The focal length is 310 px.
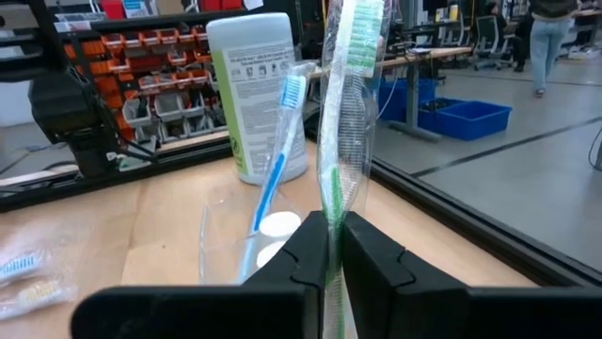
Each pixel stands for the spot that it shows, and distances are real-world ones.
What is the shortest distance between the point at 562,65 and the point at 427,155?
4.08m

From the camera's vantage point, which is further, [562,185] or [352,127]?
[562,185]

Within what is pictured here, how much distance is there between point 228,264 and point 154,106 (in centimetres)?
193.6

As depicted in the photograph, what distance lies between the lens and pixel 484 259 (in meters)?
0.25

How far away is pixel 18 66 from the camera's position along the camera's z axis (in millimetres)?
150

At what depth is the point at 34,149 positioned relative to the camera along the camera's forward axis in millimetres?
3741

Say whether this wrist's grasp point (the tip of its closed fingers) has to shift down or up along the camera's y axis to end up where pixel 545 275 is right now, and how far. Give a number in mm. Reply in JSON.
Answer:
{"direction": "down", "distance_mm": 57}

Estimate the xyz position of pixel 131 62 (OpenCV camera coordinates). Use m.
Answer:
(-1.068, -0.676, 1.886)

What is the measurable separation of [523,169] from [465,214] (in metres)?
2.30

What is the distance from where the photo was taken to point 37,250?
344mm

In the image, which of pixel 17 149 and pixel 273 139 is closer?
pixel 273 139

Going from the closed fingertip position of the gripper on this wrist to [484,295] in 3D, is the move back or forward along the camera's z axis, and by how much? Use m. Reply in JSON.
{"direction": "back", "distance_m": 0.075}

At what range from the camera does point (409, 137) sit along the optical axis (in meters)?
2.95

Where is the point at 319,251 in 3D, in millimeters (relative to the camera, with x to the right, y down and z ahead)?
(4, 19, 73)

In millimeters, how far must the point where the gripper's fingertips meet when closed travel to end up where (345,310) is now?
29

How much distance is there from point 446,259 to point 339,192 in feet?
0.67

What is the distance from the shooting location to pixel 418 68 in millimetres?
2681

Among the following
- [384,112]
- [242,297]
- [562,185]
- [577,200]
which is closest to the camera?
[242,297]

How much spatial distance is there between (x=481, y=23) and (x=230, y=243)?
6026 millimetres

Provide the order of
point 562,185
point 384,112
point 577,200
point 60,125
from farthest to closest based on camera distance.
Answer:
1. point 384,112
2. point 562,185
3. point 577,200
4. point 60,125

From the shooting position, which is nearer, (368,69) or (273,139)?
(368,69)

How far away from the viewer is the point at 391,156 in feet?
8.44

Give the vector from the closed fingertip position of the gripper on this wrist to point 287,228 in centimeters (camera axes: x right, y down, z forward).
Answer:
(-1.8, 1.1, 4.5)

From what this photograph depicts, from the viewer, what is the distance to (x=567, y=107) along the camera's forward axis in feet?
10.39

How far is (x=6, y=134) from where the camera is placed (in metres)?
4.23

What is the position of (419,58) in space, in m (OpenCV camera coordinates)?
(0.922, -0.873, 2.362)

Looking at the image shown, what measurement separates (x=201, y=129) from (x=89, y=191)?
5.415 feet
